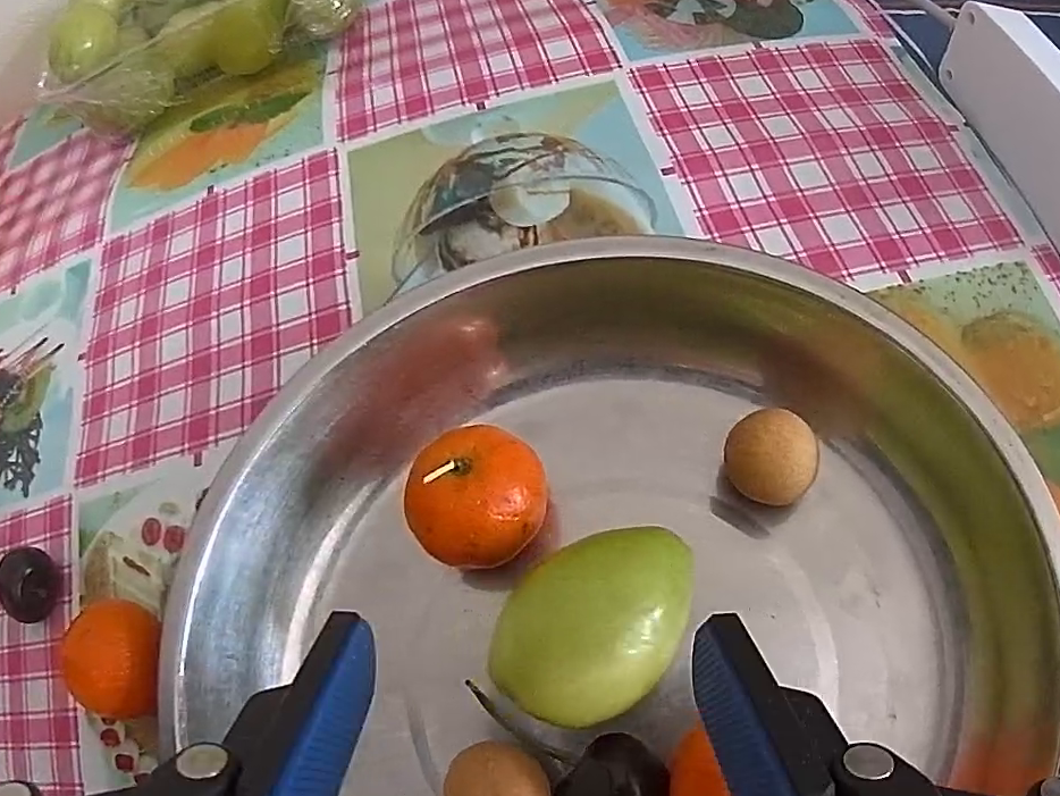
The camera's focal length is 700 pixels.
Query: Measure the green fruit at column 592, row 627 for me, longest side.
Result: 5.4 cm.
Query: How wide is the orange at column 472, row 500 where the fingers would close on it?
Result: 3.6 cm.
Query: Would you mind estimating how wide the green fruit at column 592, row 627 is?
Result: 3.8 cm.
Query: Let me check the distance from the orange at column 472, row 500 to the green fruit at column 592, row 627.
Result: 4.3 cm.
